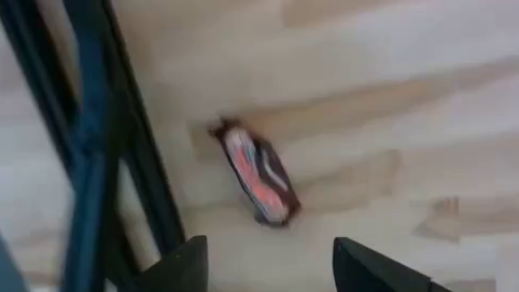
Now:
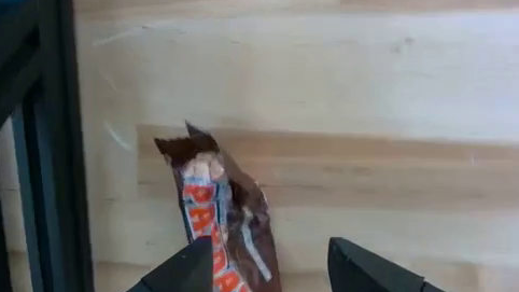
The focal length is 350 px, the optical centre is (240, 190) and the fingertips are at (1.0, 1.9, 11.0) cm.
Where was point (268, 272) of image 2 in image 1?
[285, 185]
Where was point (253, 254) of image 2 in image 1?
[274, 178]
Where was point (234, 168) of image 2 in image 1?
[252, 133]
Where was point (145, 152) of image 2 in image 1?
[196, 138]
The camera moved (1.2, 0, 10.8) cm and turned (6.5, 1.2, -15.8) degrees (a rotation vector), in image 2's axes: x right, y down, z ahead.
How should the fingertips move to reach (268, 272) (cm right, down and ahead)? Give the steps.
Same point in image 1: (285, 185)
Lens distortion: small
Without the rotation = (285, 185) rotated by (-6.5, -1.2, 15.8) degrees = (272, 236)
Parallax in y = 236 − 272 = -36 px
Pixels from centre = 236 − 190 = 46 px
Depth = (focal length × move down − pixels from centre × move ahead) / parallax = (350 × 0 − 46 × 10.8) / (-36) = (0 − 496.8) / (-36) = -496.8 / (-36) = 13.8 cm
Right of the camera = (x − centre x) × depth / focal length = (268 − 240) × 13.8 / 350 = 1.1 cm
Down from the camera = (y − centre y) × depth / focal length = (272 − 190) × 13.8 / 350 = 3.2 cm
From the fingertips = (right, down, depth) − fingertips = (1.1, 3.2, 13.8) − (1.0, 1.9, 11.0) = (0.1, 1.3, 2.8) cm
Between the fingers? no
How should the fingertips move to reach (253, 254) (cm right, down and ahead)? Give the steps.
Same point in image 1: (274, 178)
Lens distortion: small, but the point shifts too little to triangulate reliably
Estimated depth ≈ 14.2 cm
Right of the camera = (x − centre x) × depth / focal length = (253 − 240) × 14.2 / 350 = 0.5 cm
Down from the camera = (y − centre y) × depth / focal length = (254 − 190) × 14.2 / 350 = 2.6 cm
From the fingertips = (right, down, depth) − fingertips = (0.5, 2.6, 14.2) − (1.0, 1.9, 11.0) = (-0.5, 0.7, 3.2) cm
Between the fingers? no
